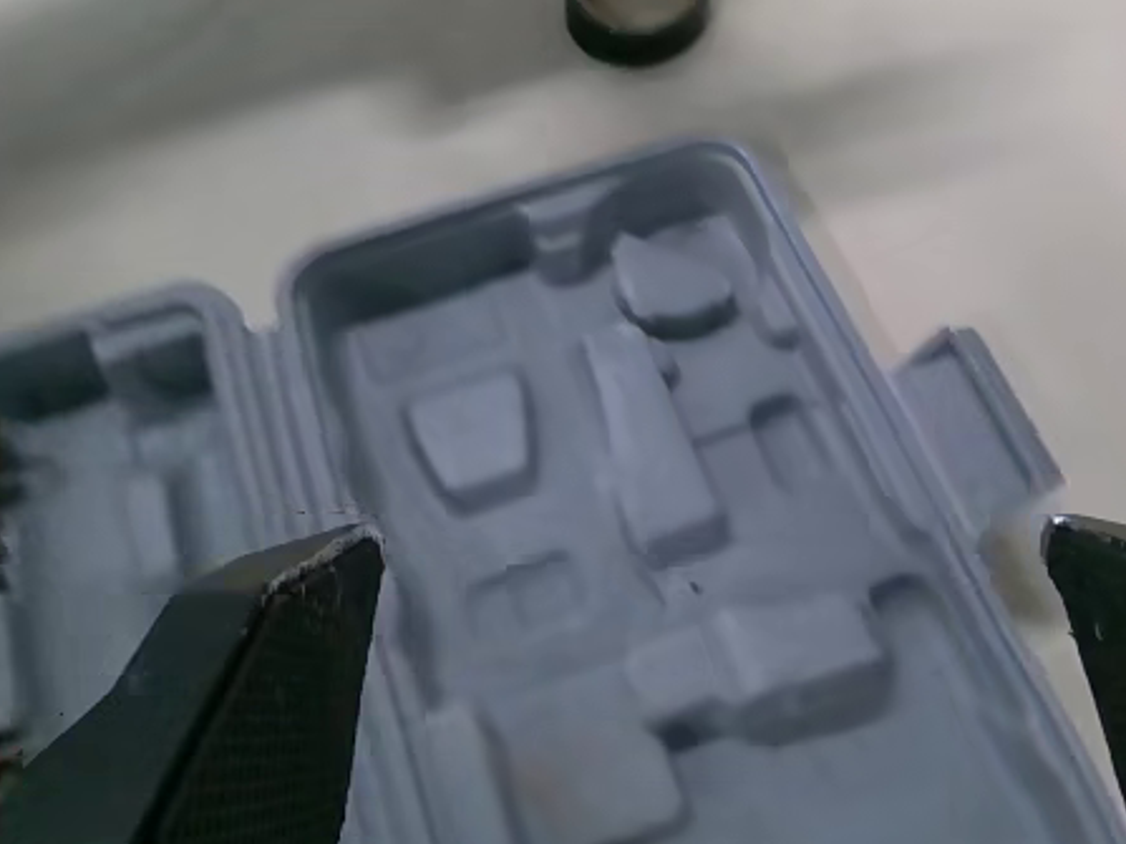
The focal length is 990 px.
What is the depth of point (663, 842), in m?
0.18
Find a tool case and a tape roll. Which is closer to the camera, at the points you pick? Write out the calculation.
Tool case: pixel (724, 787), depth ≈ 19.1 cm
Tape roll: pixel (636, 1), depth ≈ 28.6 cm
Compare the depths: 19.1 < 28.6
Closer to the camera: tool case
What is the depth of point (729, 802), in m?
0.19
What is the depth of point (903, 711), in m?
0.20
